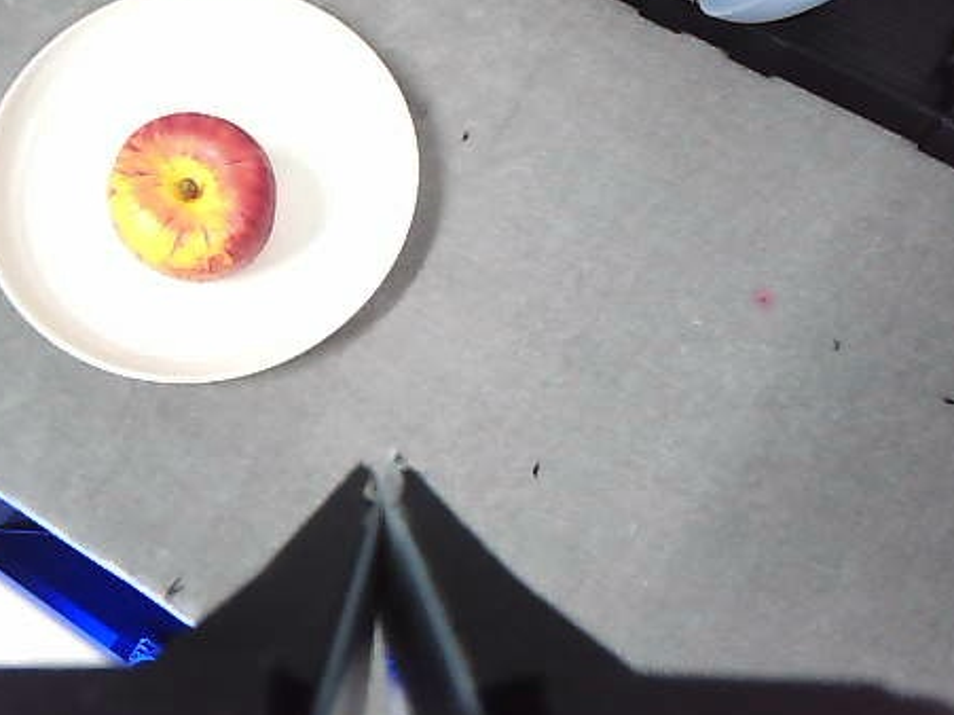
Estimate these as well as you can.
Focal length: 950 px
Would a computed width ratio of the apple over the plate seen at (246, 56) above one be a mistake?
yes
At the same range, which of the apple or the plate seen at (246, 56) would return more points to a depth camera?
the plate
